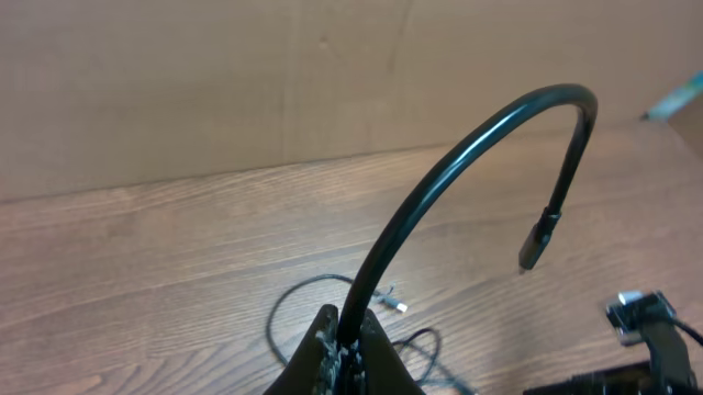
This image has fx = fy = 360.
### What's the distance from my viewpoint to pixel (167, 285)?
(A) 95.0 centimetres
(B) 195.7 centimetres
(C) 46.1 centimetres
(C)

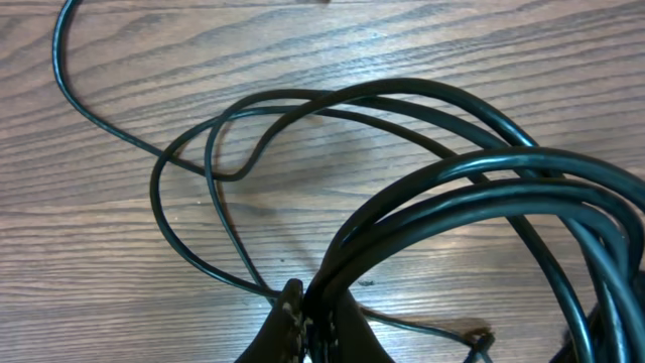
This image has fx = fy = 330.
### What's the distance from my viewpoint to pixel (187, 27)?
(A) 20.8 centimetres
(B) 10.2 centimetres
(A)

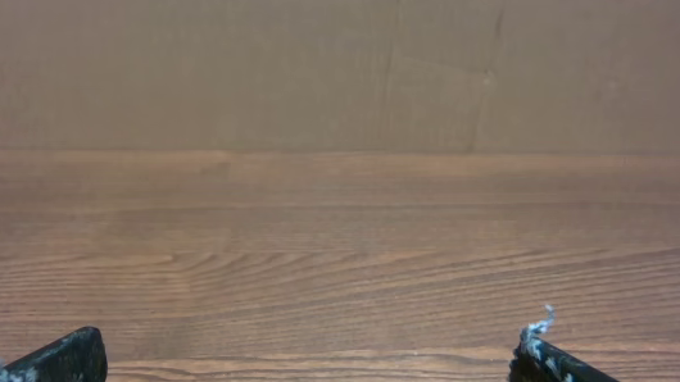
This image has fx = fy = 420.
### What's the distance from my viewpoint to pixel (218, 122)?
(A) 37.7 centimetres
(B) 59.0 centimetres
(B)

